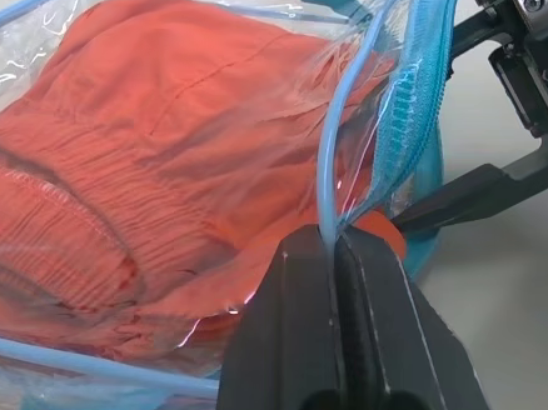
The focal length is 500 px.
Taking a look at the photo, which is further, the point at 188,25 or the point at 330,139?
the point at 188,25

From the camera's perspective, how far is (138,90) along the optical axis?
0.182 m

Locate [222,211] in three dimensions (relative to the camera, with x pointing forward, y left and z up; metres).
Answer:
(0.146, 0.015, -0.002)

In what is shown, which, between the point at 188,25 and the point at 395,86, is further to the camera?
the point at 188,25

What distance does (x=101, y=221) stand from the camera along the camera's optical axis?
0.150 m

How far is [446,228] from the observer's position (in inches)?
7.68

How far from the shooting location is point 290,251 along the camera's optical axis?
0.078 metres

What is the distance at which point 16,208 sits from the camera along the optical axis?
0.156 meters

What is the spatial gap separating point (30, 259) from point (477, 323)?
0.149m

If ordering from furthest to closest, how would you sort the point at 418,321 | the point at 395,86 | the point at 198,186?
the point at 198,186 → the point at 395,86 → the point at 418,321

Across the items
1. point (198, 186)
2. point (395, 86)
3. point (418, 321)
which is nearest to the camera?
point (418, 321)

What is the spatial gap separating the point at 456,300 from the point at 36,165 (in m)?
0.153

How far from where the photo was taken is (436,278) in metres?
0.182

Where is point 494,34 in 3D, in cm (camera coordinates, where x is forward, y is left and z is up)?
(16.1, -7.4, 5.7)

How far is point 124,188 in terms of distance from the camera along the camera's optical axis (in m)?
0.156

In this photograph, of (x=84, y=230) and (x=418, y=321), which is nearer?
(x=418, y=321)

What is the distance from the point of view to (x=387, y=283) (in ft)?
0.227

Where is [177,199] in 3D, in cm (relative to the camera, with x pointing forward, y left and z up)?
(15.2, 2.9, 0.2)

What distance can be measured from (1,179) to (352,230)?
0.127 metres

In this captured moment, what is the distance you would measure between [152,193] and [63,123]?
5.1 cm

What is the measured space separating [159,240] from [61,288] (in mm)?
31

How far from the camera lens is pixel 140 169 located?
0.533 ft

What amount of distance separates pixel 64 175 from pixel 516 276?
0.541 feet
